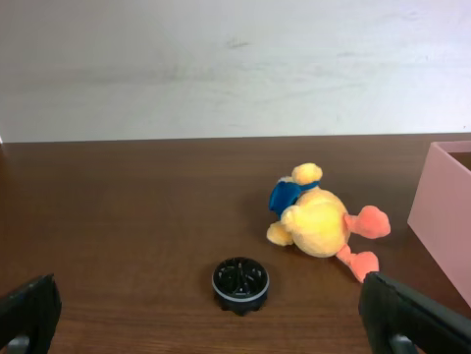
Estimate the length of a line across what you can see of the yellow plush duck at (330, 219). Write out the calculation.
True size ≈ 10.9 cm
Edges: (272, 193), (372, 238)
Size in pixels = √((372 − 272)² + (238 − 193)²) = 110 px
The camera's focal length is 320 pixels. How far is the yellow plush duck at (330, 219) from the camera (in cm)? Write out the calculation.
Distance from the camera = focal length × true size / size in pixels = 320 × 10.9 / 110 = 31.7 cm
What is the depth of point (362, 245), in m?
0.347
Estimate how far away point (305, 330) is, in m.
0.264
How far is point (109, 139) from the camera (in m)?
0.657
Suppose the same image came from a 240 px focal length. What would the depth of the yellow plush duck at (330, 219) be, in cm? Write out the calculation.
Distance from the camera = focal length × true size / size in pixels = 240 × 10.9 / 110 = 23.8 cm
